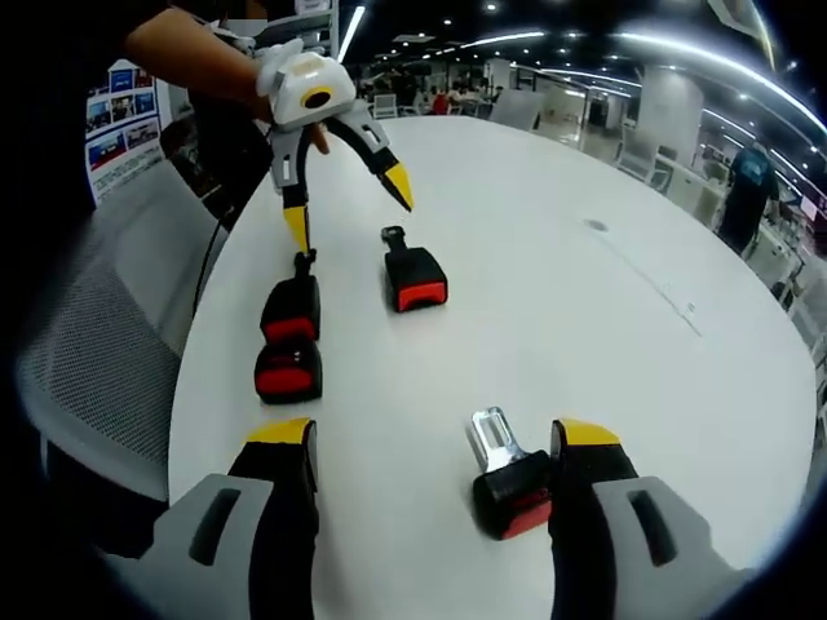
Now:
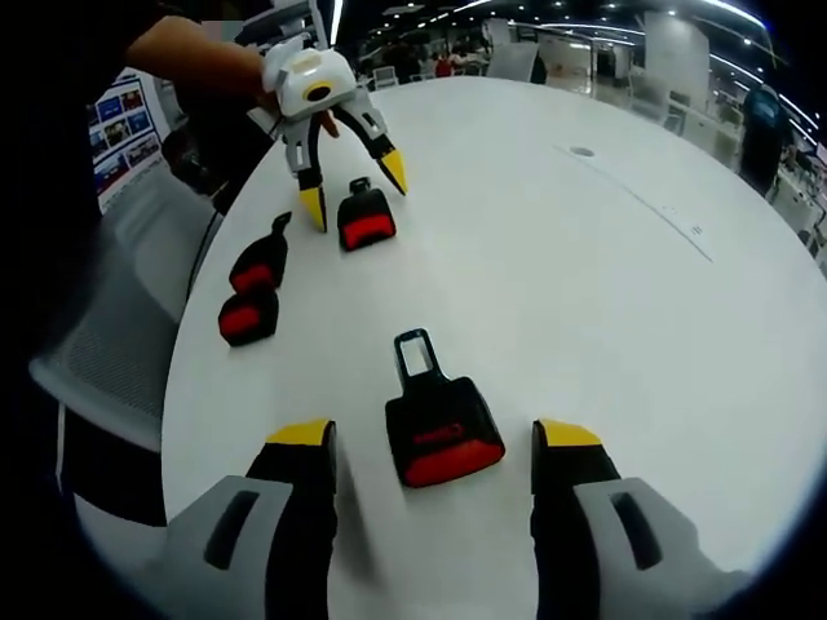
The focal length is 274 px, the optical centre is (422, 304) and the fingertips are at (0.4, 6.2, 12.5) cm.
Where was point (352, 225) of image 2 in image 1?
[406, 288]
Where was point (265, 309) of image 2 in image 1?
[312, 370]
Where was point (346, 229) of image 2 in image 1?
[400, 292]
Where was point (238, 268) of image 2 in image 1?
[269, 313]
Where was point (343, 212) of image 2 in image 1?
[390, 269]
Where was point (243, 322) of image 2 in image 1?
[290, 383]
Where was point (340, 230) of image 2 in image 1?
[387, 289]
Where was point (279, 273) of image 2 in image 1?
[317, 324]
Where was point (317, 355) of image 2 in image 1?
[380, 428]
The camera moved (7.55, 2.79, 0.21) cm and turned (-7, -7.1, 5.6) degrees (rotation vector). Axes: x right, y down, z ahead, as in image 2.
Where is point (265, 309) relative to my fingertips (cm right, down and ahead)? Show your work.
In image 1: (312, 370)
Lens distortion: too large to triangulate
Estimated depth ≈ 19.6 cm
Right of the camera ≈ -12.7 cm
Down from the camera ≈ 0.4 cm
From the fingertips = (right, down, depth) − fingertips = (-12.7, 0.4, 19.6) − (0.4, 6.2, 12.5) = (-13.1, -5.8, 7.1) cm
If I closed now, would that point be between the fingertips? no
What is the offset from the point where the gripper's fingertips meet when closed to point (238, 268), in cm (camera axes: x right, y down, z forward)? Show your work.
In image 1: (269, 313)
Lens distortion: too large to triangulate
Estimated depth ≈ 21.8 cm
Right of the camera ≈ -17.7 cm
Down from the camera ≈ -3.5 cm
From the fingertips = (right, down, depth) − fingertips = (-17.7, -3.5, 21.8) − (0.4, 6.2, 12.5) = (-18.1, -9.7, 9.3) cm
If I closed now, would that point be between the fingertips? no
